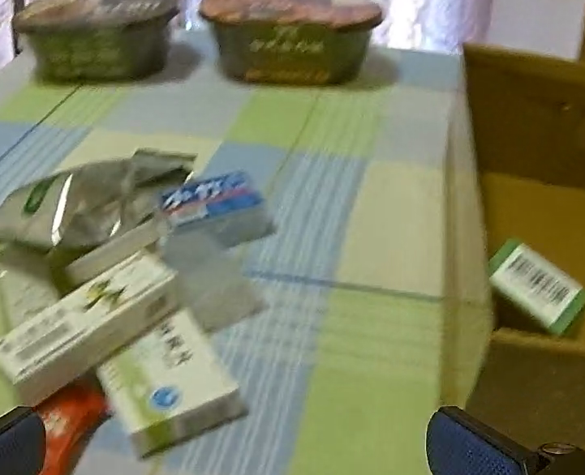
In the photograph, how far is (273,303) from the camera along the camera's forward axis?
0.423 meters

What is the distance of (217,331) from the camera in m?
0.403

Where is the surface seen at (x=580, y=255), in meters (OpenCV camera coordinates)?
(0.241, 0.012, 0.471)

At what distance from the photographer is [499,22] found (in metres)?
1.318

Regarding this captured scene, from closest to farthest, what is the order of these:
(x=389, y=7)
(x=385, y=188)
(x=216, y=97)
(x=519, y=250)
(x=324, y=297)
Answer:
(x=519, y=250), (x=324, y=297), (x=385, y=188), (x=216, y=97), (x=389, y=7)

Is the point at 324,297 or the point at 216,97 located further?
the point at 216,97

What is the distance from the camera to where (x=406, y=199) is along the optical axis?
0.519 meters

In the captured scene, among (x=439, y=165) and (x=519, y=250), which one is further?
(x=439, y=165)

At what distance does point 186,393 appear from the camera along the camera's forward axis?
33.4 cm

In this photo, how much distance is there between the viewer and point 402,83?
69.0cm

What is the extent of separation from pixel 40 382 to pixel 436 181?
1.236ft

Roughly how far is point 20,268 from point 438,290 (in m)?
0.306

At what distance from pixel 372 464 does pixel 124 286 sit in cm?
18.2

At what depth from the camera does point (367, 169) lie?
55.2 cm

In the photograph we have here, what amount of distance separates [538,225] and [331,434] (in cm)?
27.3

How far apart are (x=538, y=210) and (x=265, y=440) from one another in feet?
1.061

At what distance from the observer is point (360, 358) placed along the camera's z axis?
38.9cm

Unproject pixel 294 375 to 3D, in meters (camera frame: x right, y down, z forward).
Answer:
(0.002, 0.086, 0.377)

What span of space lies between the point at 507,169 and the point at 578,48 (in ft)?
1.048

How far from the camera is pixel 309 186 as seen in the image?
53.0 centimetres

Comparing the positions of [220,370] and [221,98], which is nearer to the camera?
[220,370]

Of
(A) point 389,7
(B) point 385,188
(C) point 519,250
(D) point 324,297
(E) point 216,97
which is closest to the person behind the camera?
(C) point 519,250

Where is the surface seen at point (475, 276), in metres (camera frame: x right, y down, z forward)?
(0.091, 0.018, 0.296)
